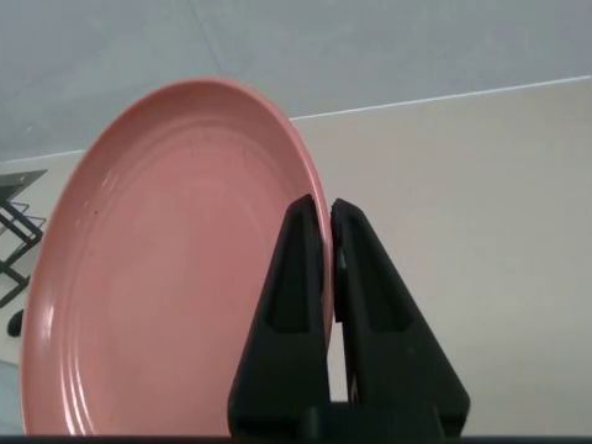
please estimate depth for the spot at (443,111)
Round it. 66 centimetres
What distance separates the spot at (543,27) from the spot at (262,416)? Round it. 70 centimetres
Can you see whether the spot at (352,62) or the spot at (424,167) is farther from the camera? the spot at (352,62)
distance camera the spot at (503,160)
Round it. 51 centimetres
